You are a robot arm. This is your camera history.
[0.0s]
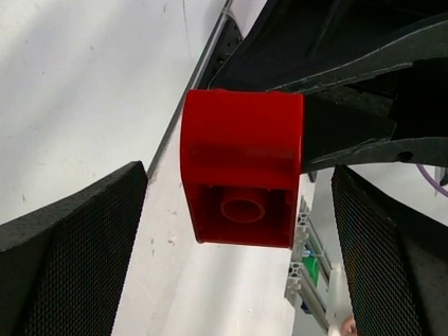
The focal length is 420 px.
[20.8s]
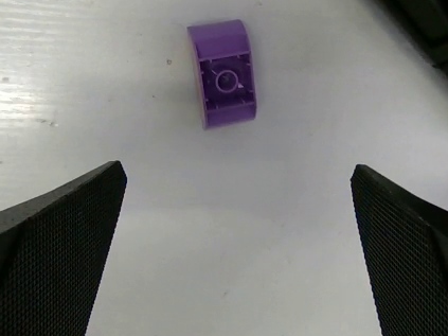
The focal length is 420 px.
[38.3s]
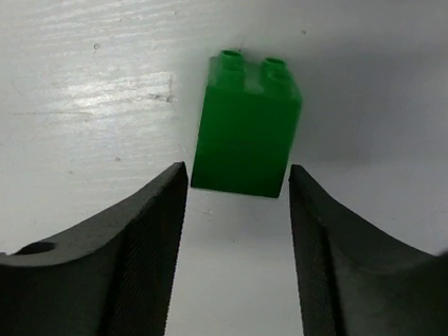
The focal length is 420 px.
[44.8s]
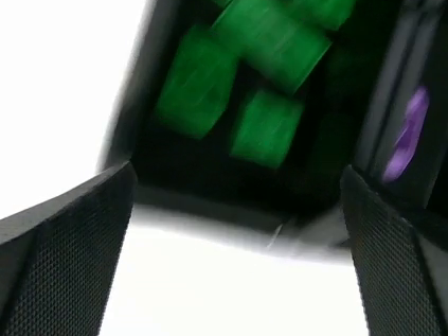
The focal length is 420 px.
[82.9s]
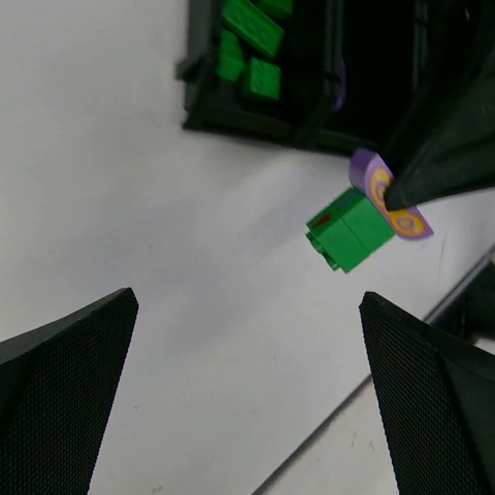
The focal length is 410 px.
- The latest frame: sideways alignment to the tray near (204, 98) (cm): left: 4.4
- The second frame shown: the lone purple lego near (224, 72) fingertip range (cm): 9.8
